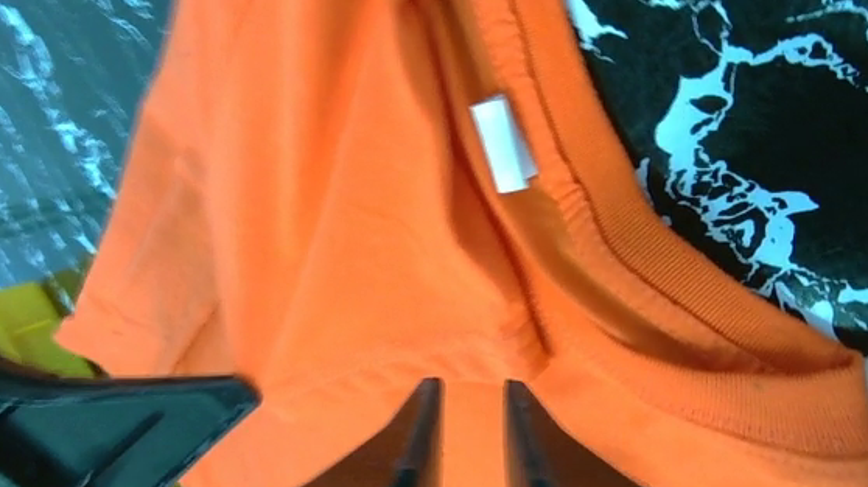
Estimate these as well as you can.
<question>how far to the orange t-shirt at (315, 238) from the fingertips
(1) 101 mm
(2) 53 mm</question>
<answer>(1) 101 mm</answer>
